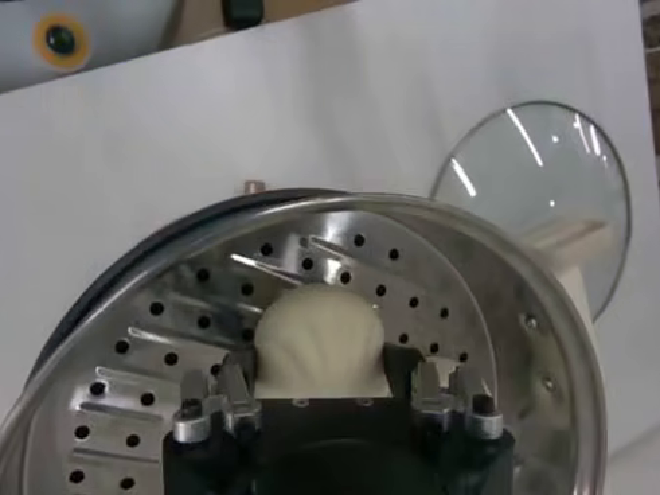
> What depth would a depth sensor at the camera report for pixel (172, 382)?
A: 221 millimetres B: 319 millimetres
A
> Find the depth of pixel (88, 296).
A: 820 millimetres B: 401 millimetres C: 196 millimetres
C
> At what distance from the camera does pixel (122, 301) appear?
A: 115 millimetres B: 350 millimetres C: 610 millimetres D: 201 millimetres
D
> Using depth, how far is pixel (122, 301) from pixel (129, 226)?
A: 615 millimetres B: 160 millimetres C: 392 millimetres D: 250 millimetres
B
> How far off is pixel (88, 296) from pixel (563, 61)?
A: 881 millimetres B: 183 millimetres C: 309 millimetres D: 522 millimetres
D
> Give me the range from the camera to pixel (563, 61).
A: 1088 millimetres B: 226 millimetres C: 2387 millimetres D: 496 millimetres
D
